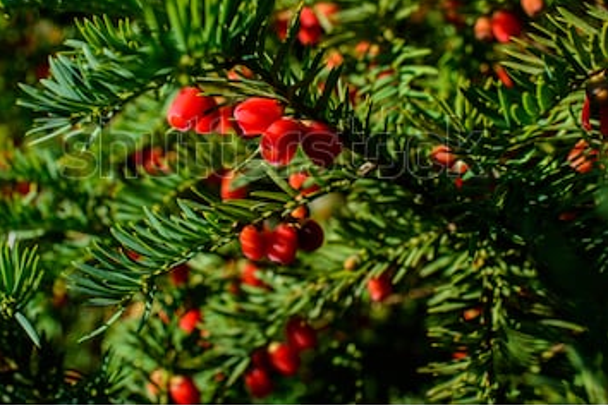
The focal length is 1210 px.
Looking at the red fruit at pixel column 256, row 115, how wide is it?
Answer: It measures about 8 millimeters.
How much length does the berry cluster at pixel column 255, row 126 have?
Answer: Probably 41 millimeters.
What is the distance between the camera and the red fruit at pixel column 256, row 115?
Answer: Estimated at 279 millimeters.
